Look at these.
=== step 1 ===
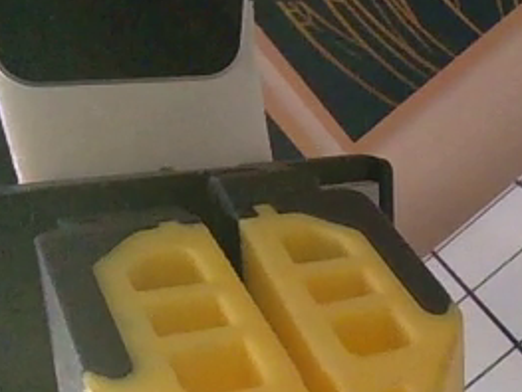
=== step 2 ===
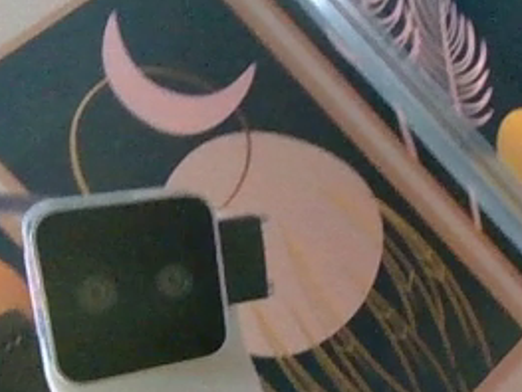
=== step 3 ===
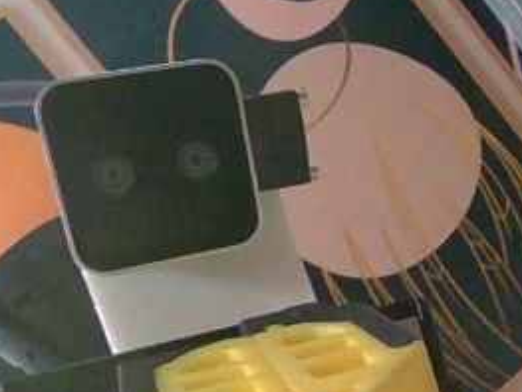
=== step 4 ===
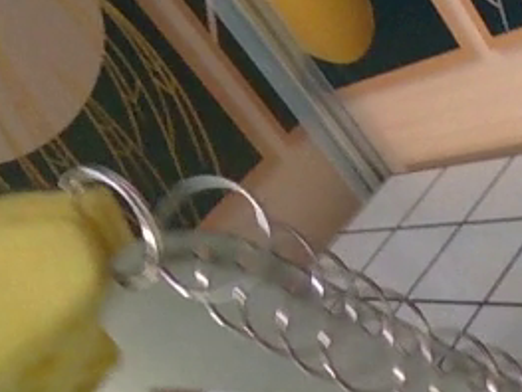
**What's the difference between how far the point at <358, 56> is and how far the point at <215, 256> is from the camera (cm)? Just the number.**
71.3

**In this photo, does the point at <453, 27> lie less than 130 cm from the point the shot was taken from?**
Yes

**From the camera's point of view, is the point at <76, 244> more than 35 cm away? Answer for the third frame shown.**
No

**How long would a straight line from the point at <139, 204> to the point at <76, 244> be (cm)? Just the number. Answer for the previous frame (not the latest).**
1.6

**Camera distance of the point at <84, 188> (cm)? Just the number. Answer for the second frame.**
86.1

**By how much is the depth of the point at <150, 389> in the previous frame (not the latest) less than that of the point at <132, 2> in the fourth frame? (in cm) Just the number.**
73.6

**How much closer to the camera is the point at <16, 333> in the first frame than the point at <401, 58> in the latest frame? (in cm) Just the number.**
67.0

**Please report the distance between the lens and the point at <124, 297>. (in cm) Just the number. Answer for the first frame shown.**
11.5

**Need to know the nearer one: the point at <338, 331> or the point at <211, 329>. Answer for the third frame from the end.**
point at <211, 329>

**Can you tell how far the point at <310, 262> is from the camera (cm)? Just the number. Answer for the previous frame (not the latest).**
81.7

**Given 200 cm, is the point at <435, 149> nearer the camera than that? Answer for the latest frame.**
Yes

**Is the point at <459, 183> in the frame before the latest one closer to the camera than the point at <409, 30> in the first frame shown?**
No

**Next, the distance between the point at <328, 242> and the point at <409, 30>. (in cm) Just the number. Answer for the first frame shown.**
61.9

